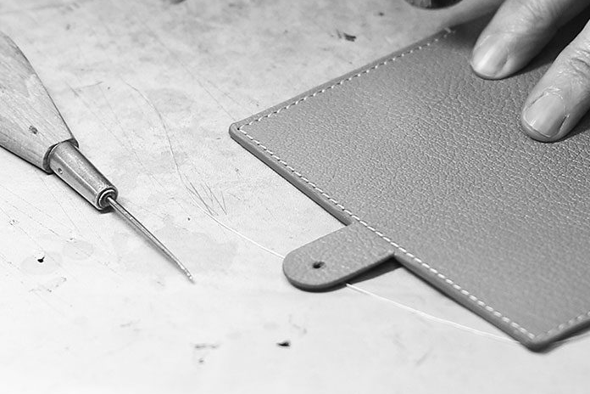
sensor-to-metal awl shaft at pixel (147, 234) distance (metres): 0.589
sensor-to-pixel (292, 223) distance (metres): 0.604
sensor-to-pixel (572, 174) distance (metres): 0.618
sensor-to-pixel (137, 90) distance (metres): 0.662
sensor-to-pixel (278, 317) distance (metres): 0.565
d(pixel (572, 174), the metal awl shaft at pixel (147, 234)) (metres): 0.135
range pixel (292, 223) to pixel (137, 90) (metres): 0.092
